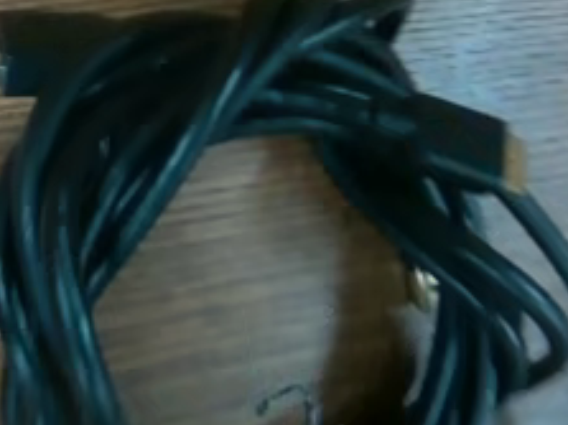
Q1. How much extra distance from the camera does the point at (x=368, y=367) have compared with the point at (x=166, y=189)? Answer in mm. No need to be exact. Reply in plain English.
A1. The additional distance from the camera to the point at (x=368, y=367), beyond the point at (x=166, y=189), is 75 mm.

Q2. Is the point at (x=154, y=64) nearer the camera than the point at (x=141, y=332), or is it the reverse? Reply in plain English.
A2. In the depth comparison of the point at (x=154, y=64) and the point at (x=141, y=332), the closer one is the point at (x=154, y=64).

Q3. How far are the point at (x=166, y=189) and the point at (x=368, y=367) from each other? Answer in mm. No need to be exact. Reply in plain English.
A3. The point at (x=166, y=189) and the point at (x=368, y=367) are 94 mm apart.

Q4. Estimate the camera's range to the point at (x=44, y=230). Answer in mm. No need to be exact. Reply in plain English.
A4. The scene depth at the point at (x=44, y=230) is 127 mm.

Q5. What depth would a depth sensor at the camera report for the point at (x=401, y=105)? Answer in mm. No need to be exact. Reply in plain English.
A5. The point at (x=401, y=105) lies at roughly 168 mm from the camera.

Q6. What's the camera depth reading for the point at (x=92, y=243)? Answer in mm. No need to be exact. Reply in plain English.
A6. The point at (x=92, y=243) is at a depth of 134 mm.

